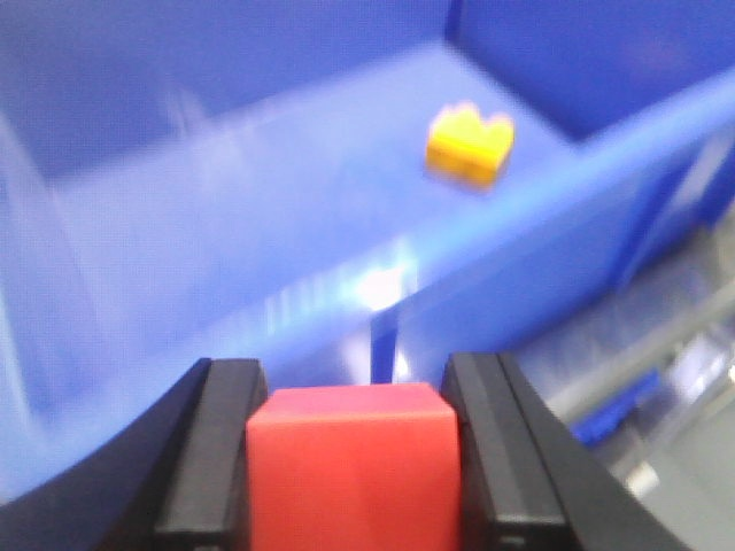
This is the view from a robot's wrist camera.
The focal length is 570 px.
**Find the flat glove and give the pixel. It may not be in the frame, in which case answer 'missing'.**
missing

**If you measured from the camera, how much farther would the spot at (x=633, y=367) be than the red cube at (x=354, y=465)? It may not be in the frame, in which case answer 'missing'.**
The camera's distance to the spot at (x=633, y=367) is greater than its distance to the red cube at (x=354, y=465) by 10.6 inches.

